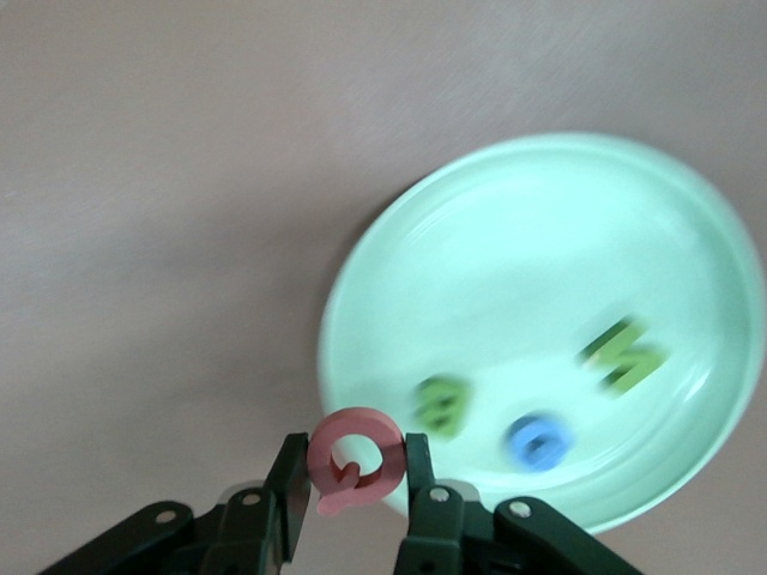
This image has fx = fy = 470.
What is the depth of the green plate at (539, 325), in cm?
21.8
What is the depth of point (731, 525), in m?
0.263
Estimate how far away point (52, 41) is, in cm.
20.2
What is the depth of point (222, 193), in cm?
21.8
